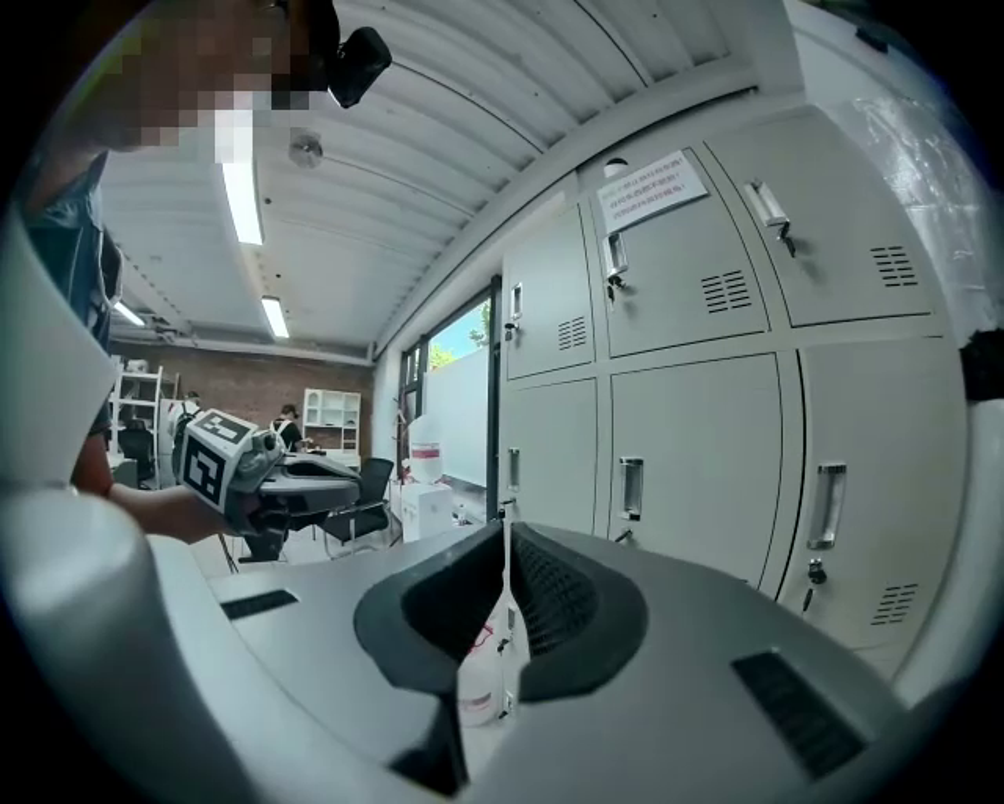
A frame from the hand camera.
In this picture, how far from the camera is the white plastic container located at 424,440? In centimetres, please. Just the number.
171.3
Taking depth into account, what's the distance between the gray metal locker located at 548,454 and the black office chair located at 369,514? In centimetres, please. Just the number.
221.5
